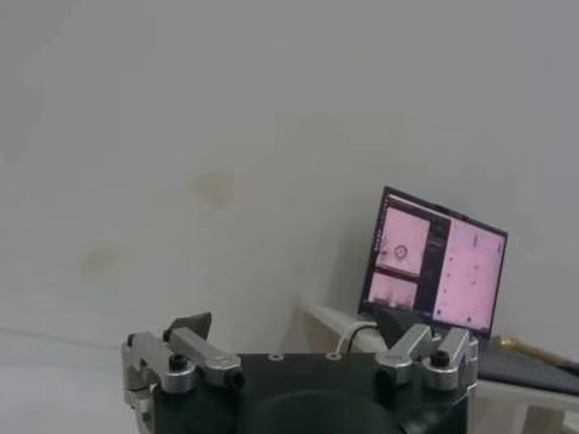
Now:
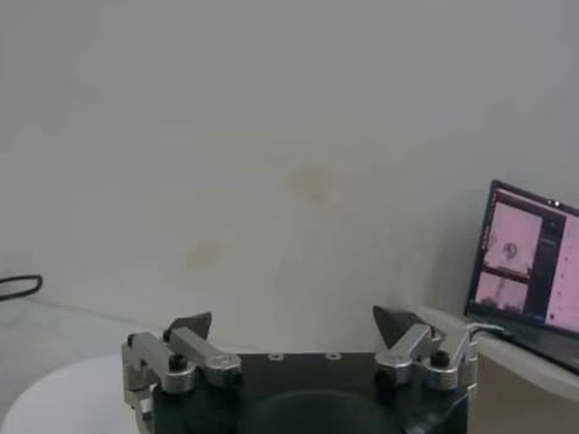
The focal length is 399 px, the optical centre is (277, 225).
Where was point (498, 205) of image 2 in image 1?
[390, 210]
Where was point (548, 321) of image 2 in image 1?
[435, 316]
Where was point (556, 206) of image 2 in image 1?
[442, 211]
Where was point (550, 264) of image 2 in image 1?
[437, 264]
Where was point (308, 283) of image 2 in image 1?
[210, 287]
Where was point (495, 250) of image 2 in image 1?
[387, 252]
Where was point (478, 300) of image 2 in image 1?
[371, 299]
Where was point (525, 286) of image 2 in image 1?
[414, 285]
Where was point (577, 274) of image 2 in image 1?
[460, 273]
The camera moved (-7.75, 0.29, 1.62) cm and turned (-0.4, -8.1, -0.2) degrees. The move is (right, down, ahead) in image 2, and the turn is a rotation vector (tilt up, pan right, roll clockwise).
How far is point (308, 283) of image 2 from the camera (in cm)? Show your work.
Same point in image 1: (210, 287)
Lens distortion: small
With the camera's turn undone = (210, 287) rotated by (0.4, 8.1, 0.2) degrees = (267, 283)
Parallax in x = 267 − 308 = -41 px
Pixels from centre = 267 − 277 = -10 px
Depth = (focal length × move right − pixels from centre × move ahead) / parallax = (399 × (-7.75) − (-10) × 1.62) / (-41) = (-3092.25 − (-16.2)) / (-41) = -3076.05 / (-41) = 75.0 cm
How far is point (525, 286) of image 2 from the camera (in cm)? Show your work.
Same point in image 1: (414, 285)
Lens distortion: small
With the camera's turn undone = (414, 285) rotated by (0.4, 8.1, 0.2) degrees = (480, 286)
Parallax in x = 480 − 525 = -45 px
Pixels from centre = 480 − 277 = 203 px
Depth = (focal length × move right − pixels from centre × move ahead) / parallax = (399 × (-7.75) − 203 × 1.62) / (-45) = (-3092.25 − 328.86) / (-45) = -3421.11 / (-45) = 76.0 cm
